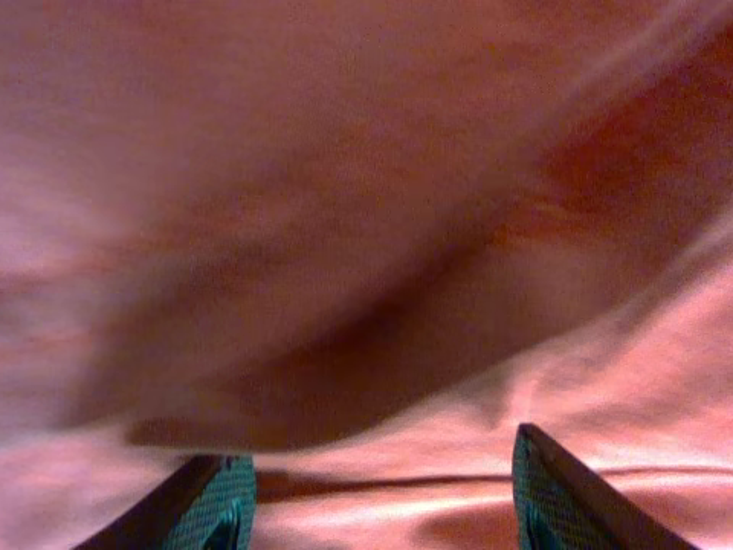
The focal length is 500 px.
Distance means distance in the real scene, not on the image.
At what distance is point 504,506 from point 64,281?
0.11 meters

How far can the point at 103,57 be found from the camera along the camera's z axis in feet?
0.21

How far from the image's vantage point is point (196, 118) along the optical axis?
72 mm

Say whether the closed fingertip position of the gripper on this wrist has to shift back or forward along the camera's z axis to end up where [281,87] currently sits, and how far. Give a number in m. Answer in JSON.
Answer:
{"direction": "back", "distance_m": 0.024}

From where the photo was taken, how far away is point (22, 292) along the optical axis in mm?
81

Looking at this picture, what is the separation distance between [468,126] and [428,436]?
6.8 centimetres

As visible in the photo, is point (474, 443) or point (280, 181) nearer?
point (280, 181)

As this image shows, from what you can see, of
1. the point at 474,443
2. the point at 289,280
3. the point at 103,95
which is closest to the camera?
the point at 103,95

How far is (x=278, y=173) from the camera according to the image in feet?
0.26

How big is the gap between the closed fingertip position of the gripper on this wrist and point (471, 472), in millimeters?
34

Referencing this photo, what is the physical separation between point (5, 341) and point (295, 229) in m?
0.05

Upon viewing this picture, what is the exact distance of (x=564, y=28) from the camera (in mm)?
71

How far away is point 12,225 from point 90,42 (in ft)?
0.10

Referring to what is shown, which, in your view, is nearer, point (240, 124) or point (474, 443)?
point (240, 124)

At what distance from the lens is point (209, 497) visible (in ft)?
0.24

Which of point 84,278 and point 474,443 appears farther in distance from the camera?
point 474,443

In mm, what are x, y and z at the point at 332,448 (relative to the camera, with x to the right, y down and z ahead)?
(-7, 38, 108)

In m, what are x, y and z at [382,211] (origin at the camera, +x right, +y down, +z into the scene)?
(0.003, -0.011, 0.084)

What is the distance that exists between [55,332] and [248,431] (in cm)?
4.0

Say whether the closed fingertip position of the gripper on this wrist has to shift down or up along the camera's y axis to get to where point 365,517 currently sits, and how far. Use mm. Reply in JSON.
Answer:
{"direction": "down", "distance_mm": 24}

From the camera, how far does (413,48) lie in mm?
70

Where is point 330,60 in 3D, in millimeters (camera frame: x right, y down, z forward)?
(-5, -30, 69)

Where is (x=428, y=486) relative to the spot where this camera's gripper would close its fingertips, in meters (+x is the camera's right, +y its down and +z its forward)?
(0.012, 0.017, 0.022)

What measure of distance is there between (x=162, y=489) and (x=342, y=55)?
0.07m

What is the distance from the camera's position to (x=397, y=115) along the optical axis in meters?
0.08

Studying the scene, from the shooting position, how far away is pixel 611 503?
0.06 meters

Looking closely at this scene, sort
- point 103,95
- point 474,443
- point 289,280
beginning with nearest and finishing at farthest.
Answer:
1. point 103,95
2. point 289,280
3. point 474,443
